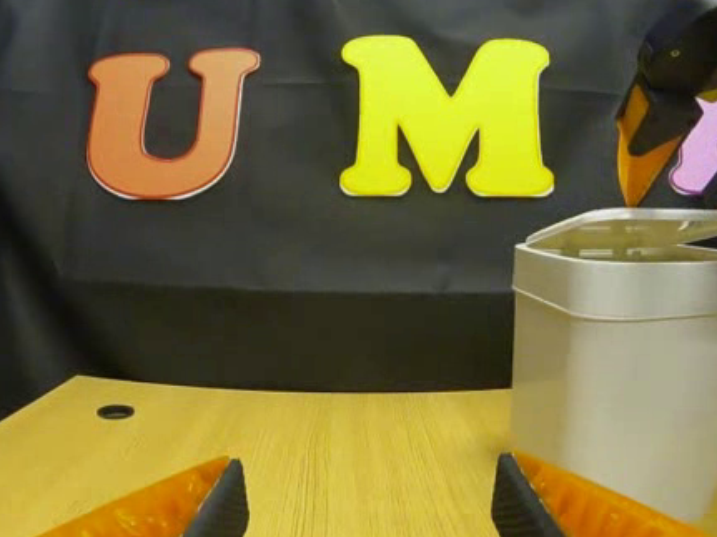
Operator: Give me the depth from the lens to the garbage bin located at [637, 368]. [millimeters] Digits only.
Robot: 319
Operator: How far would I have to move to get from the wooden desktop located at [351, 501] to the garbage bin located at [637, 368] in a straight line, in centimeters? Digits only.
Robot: 28.3
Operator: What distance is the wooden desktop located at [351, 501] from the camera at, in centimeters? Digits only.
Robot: 44.2
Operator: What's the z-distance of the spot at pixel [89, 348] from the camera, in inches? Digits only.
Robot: 31.3
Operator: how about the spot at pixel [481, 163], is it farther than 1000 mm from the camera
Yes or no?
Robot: No
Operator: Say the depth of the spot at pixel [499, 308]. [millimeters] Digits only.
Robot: 798
